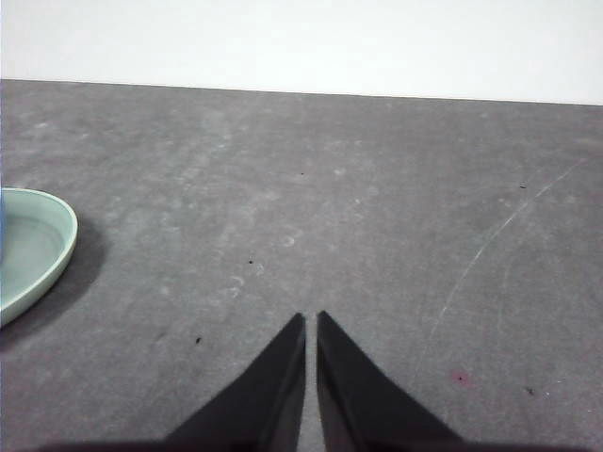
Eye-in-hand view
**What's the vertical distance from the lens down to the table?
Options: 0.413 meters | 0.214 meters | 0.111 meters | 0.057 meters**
0.214 meters

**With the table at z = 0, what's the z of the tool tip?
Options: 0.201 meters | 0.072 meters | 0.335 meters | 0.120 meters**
0.120 meters

